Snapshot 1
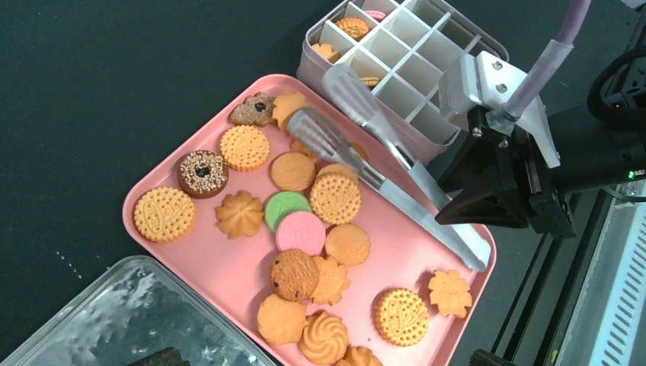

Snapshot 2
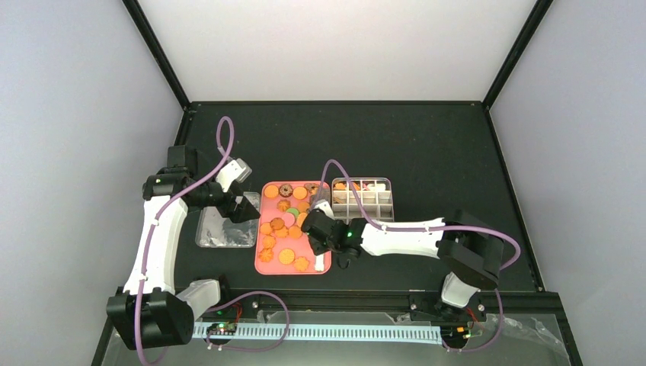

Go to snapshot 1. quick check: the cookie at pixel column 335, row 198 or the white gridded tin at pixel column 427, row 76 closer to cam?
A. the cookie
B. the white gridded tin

A

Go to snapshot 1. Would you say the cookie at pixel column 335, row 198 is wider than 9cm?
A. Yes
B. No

B

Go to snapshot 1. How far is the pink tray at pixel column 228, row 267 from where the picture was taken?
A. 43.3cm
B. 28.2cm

B

